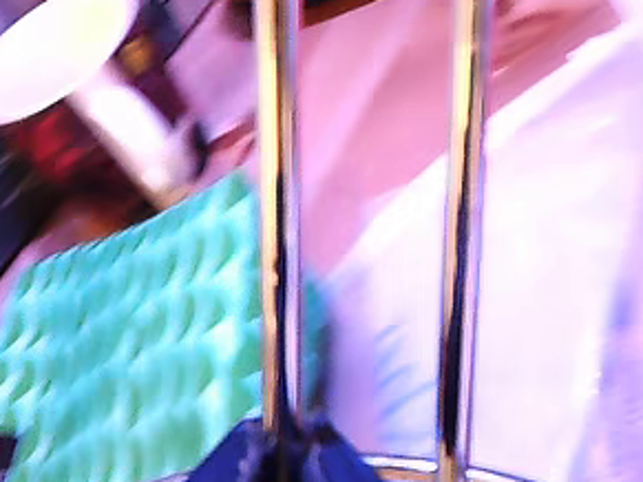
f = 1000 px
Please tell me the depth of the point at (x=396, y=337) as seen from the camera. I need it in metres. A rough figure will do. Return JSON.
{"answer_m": 0.34}
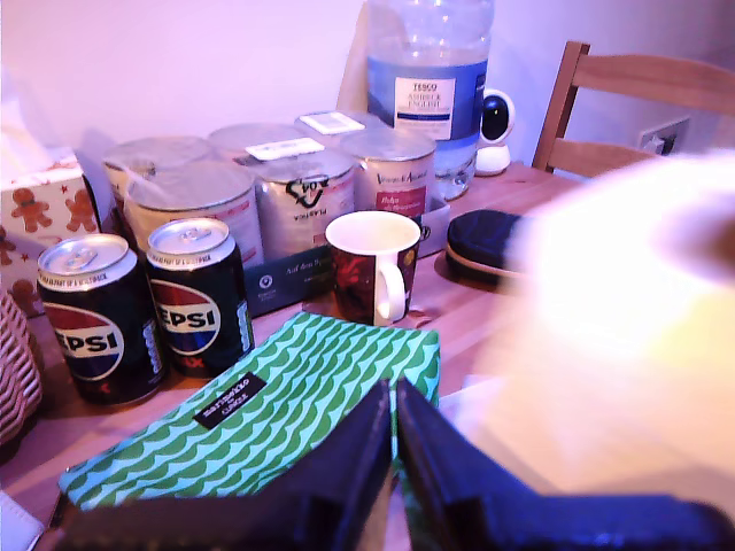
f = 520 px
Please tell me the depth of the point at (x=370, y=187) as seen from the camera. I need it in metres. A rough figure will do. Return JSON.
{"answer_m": 0.51}
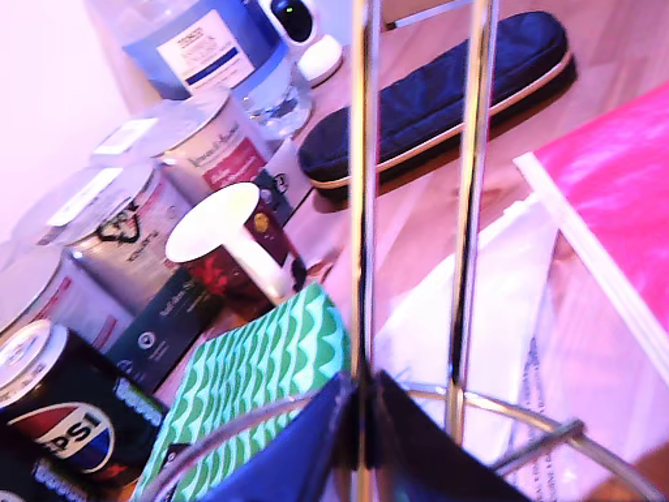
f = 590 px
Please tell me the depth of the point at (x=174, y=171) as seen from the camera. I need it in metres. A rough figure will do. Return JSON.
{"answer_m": 0.49}
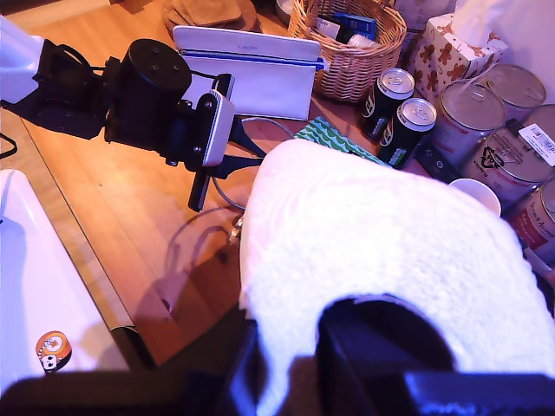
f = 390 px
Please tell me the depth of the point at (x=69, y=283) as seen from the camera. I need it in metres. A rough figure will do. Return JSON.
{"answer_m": 0.52}
